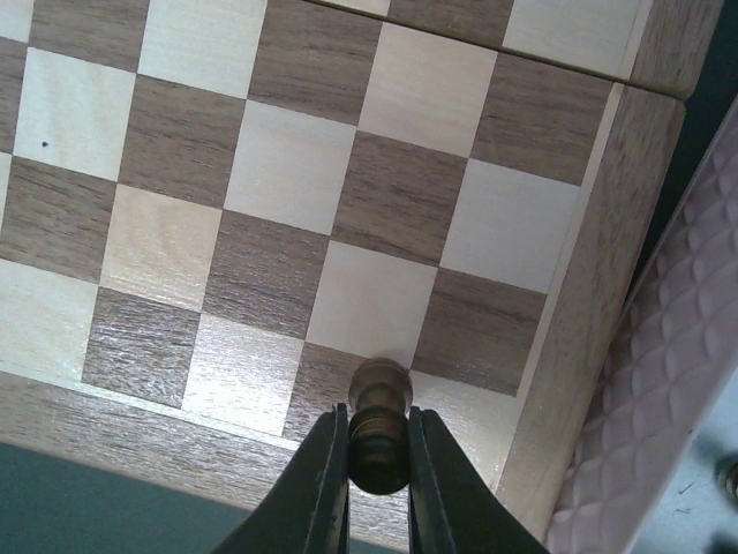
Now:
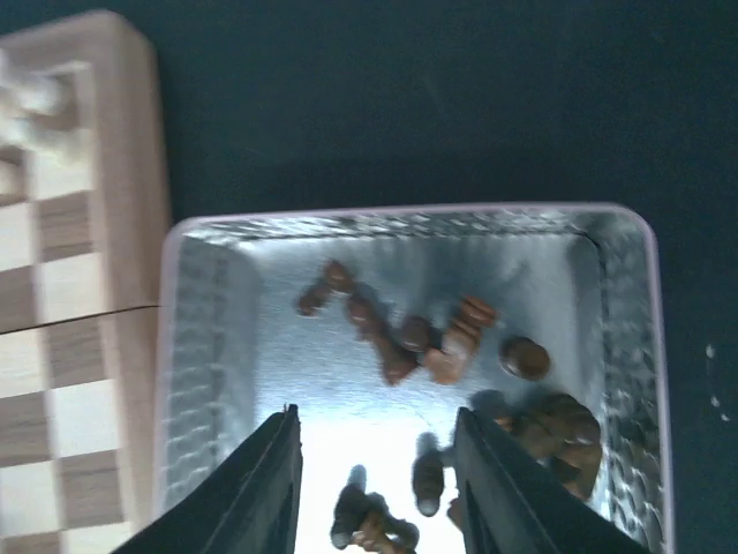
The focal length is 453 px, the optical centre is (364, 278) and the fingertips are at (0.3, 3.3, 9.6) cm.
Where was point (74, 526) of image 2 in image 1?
[439, 373]
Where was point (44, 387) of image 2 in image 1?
[469, 151]
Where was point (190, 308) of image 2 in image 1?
out of view
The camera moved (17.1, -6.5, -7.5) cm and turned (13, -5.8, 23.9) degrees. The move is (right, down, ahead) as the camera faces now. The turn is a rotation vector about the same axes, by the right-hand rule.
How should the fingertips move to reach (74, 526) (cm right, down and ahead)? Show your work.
Same point in image 1: (439, 373)
Lens distortion: small
Corrected for the turn = (439, 373) rotated by (-13, 5.8, -23.9) degrees = (551, 435)
Disparity in x = 551 - 74 = 477 px
Pixels from centre = 551 - 364 = 187 px
Depth = (focal length * move right - pixels from centre * move ahead) / disparity = (453 * 17.1 - 187 * (-7.5)) / 477 = (7746.3 - (-1402.5)) / 477 = 9148.8 / 477 = 19.2 cm
Right of the camera ~ -12.5 cm
Down from the camera ~ 10.7 cm
From the fingertips = (right, down, depth) - fingertips = (-12.5, 10.7, 19.2) - (0.3, 3.3, 9.6) = (-12.8, 7.4, 9.6) cm
Between the fingers? no
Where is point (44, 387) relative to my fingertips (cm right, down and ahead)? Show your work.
Same point in image 1: (469, 151)
Lens distortion: small
Corrected for the turn = (469, 151) rotated by (-13, 5.8, -23.9) degrees = (472, 213)
Disparity in x = 472 - 44 = 428 px
Pixels from centre = 472 - 364 = 108 px
Depth = (focal length * move right - pixels from centre * move ahead) / disparity = (453 * 17.1 - 108 * (-7.5)) / 428 = (7746.3 - (-810)) / 428 = 8556.3 / 428 = 20.0 cm
Right of the camera ~ -14.3 cm
Down from the camera ~ 4.9 cm
From the fingertips = (right, down, depth) - fingertips = (-14.3, 4.9, 20.0) - (0.3, 3.3, 9.6) = (-14.6, 1.6, 10.4) cm
Between the fingers? no
